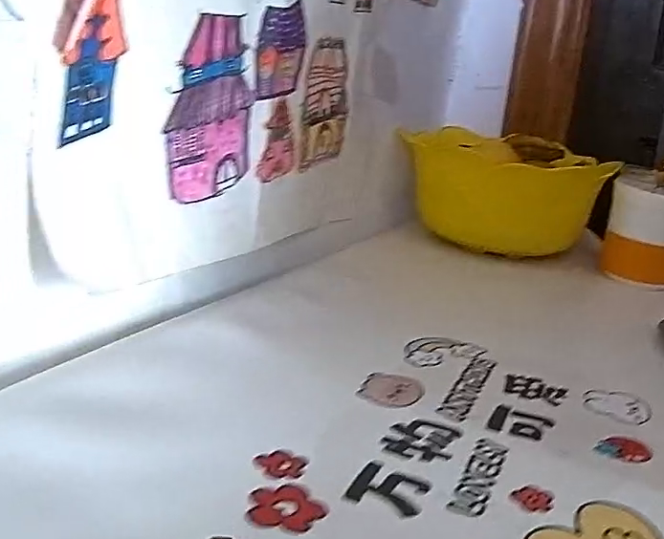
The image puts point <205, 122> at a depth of 16 inches.
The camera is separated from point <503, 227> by 24 inches.
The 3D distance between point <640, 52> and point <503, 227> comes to 18 inches.
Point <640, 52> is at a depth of 35 inches.
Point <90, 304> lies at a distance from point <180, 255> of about 3 inches.
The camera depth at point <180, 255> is 16 inches.
